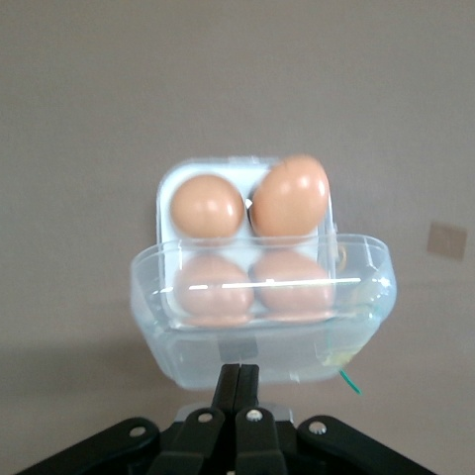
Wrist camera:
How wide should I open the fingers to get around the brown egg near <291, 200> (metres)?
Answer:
Somewhere near 0.043 m.
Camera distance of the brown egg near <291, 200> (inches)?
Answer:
I'd estimate 8.4 in.
